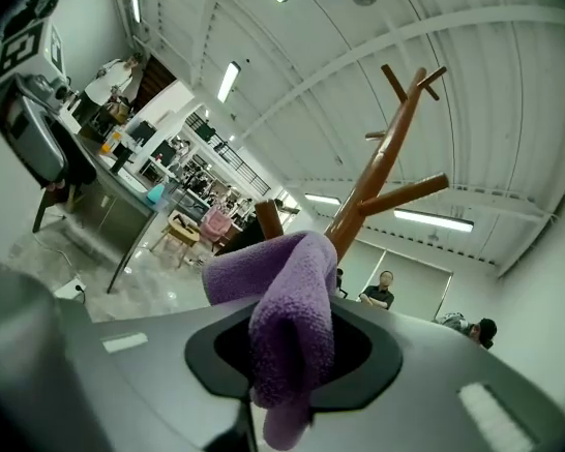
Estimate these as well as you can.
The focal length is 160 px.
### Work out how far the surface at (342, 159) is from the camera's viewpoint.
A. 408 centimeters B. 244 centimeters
B

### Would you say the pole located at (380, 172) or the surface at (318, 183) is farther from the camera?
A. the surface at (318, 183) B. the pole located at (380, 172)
A

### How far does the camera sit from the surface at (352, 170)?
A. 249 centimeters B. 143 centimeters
A

